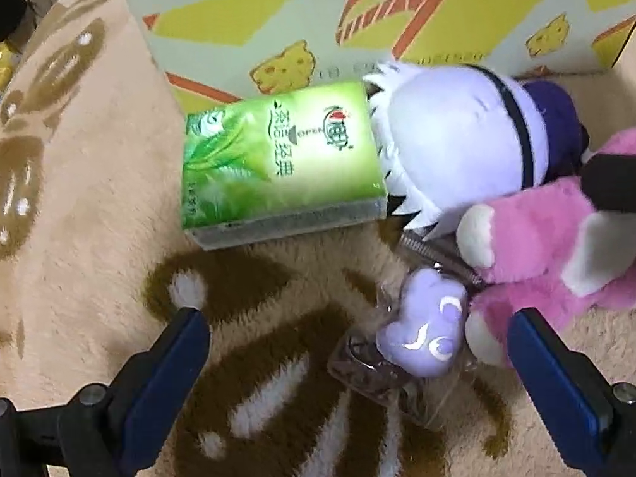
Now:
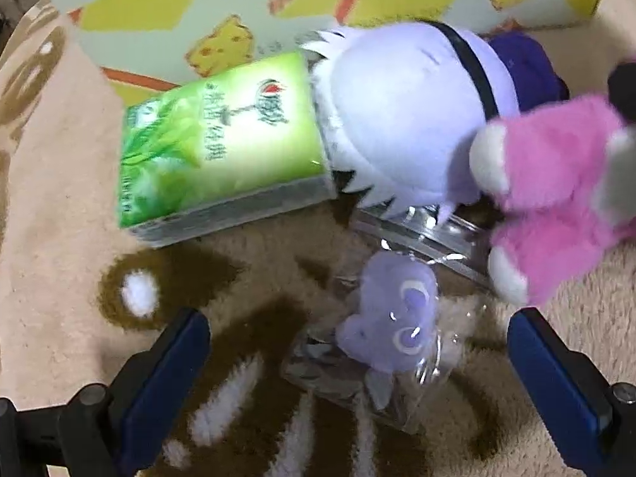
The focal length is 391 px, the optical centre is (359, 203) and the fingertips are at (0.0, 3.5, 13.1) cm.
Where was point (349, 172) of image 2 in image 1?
[401, 197]
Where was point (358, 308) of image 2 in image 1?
[398, 318]
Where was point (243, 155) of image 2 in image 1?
[311, 174]
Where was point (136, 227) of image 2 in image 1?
[196, 229]
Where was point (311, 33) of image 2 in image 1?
[370, 65]
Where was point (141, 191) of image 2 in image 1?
[207, 197]
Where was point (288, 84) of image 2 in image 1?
[352, 113]
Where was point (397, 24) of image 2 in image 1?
[450, 68]
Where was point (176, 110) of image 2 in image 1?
[243, 124]
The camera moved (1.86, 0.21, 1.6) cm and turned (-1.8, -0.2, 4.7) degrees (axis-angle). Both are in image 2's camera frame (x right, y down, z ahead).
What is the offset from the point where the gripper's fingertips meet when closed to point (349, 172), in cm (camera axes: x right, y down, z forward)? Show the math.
Match in image 1: (401, 197)
Lens distortion: small
With the camera's turn undone = (401, 197) rotated by (1.8, 0.2, -4.7) degrees = (401, 181)
Parallax in x = 401 - 349 = 52 px
Pixels from centre = 401 - 359 = 42 px
Depth = (focal length * move right - pixels from centre * move ahead) / parallax = (391 * 1.86 - 42 * 1.6) / 52 = (727.26 - 67.2) / 52 = 660.06 / 52 = 12.7 cm
Right of the camera = (x - centre x) * depth / focal length = (349 - 359) * 12.7 / 391 = -0.3 cm
Down from the camera = (y - centre y) * depth / focal length = (172 - 203) * 12.7 / 391 = -1.0 cm
Offset = (right, down, depth) - fingertips = (-0.3, -1.0, 12.7) - (0.0, 3.5, 13.1) = (-0.3, -4.5, -0.4) cm
Would the fingertips close on that exact spot? no
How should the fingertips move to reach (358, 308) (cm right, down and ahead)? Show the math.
Match in image 1: (398, 318)
Lens distortion: small
With the camera's turn undone = (398, 318) rotated by (1.8, 0.2, -4.7) degrees = (408, 301)
Parallax in x = 408 - 358 = 50 px
Pixels from centre = 408 - 359 = 49 px
Depth = (focal length * move right - pixels from centre * move ahead) / parallax = (391 * 1.86 - 49 * 1.6) / 50 = (727.26 - 78.4) / 50 = 648.86 / 50 = 13.0 cm
Right of the camera = (x - centre x) * depth / focal length = (358 - 359) * 13.0 / 391 = 0.0 cm
Down from the camera = (y - centre y) * depth / focal length = (308 - 203) * 13.0 / 391 = 3.5 cm
Offset = (right, down, depth) - fingertips = (0.0, 3.5, 13.0) - (0.0, 3.5, 13.1) = (0.0, 0.0, -0.1) cm
Would the fingertips close on that exact spot? yes
